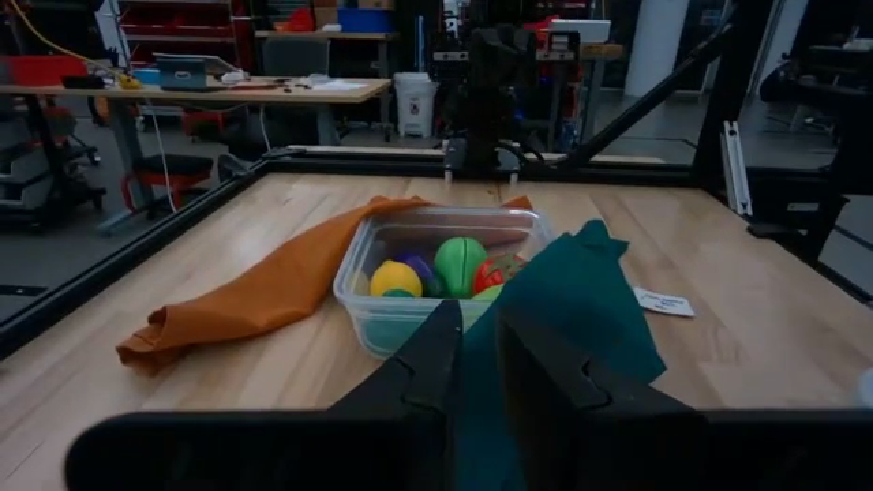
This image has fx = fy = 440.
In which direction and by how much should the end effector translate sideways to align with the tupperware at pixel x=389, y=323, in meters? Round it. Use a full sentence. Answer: The left/right displacement of the tupperware at pixel x=389, y=323 relative to the tool tip is 0.04 meters left.
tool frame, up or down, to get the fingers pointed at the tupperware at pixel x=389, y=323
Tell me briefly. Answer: The gripper should go down.
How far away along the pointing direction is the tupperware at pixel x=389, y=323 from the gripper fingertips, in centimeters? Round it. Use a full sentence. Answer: The forward offset of the tupperware at pixel x=389, y=323 from the gripper's fingertips along the approach axis is 17 centimeters.
